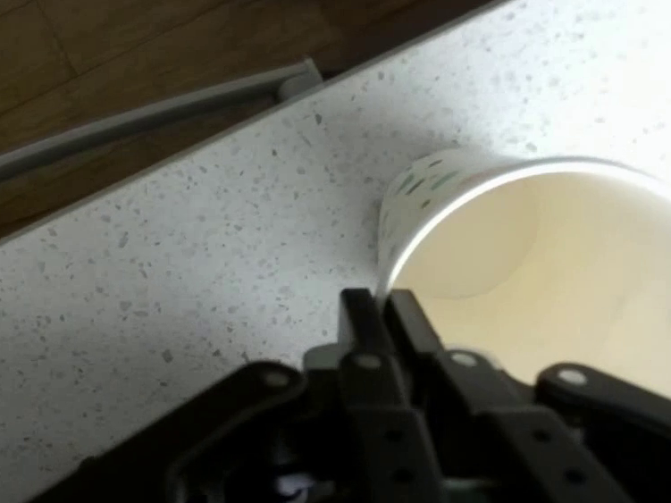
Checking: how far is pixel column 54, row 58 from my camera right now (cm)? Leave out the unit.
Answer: 110.9
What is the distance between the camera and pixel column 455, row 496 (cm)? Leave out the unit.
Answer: 9.5
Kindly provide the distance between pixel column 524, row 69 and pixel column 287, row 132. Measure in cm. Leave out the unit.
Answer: 9.5
